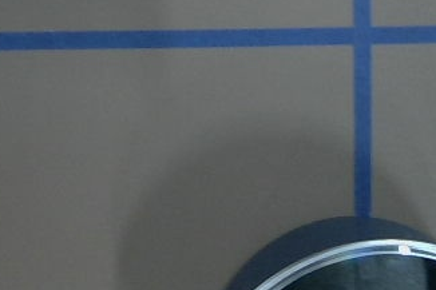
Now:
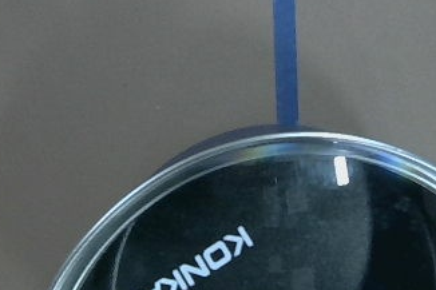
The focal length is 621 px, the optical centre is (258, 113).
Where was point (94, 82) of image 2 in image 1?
[213, 178]
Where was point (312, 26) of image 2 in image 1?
[384, 138]
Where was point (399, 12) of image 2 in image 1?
out of view
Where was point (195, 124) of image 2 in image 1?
[291, 213]
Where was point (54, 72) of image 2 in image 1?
[183, 170]
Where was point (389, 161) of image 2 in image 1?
out of view
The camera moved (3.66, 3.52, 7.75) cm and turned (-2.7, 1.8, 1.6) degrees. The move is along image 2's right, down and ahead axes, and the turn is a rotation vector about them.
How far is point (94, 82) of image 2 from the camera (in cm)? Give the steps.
Match in image 1: (213, 178)
Lens distortion: small
With the camera's turn undone = (213, 178) rotated by (2.7, -1.8, -1.6) degrees = (195, 150)
Disparity in x = 195 - 94 = 101 px
Pixels from centre = 195 - 258 = -63 px
Depth = (focal length × move right - pixels from centre × move ahead) / disparity = (621 × 3.66 - (-63) × 7.75) / 101 = (2272.86 - (-488.25)) / 101 = 2761.11 / 101 = 27.3 cm
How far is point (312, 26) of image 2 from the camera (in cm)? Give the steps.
Match in image 1: (384, 138)
Lens distortion: small
With the camera's turn undone = (384, 138) rotated by (2.7, -1.8, -1.6) degrees = (364, 105)
Disparity in y = 105 - 26 = 79 px
Pixels from centre = 105 - 113 = -8 px
Depth = (focal length × move down - pixels from centre × move ahead) / disparity = (621 × 3.52 - (-8) × 7.75) / 79 = (2185.92 - (-62)) / 79 = 2247.92 / 79 = 28.5 cm
